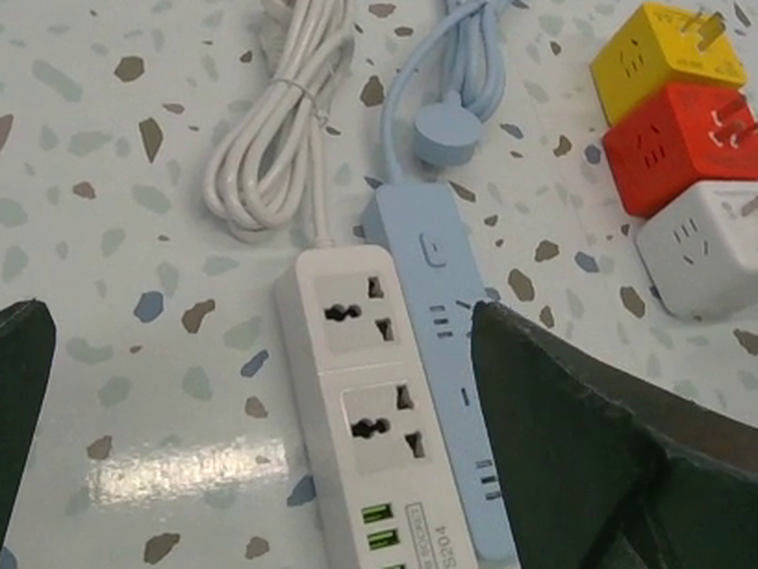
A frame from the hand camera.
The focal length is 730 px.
1. After mirroring the image top-to-bottom, which would appear higher, the yellow plug adapter seen at <668, 43> or the red plug adapter seen at <692, 134>?
The red plug adapter
2. Would a gripper starting at the left edge of the image have more or less risk of hitting the yellow plug adapter seen at <668, 43> than one at the right edge?
Less
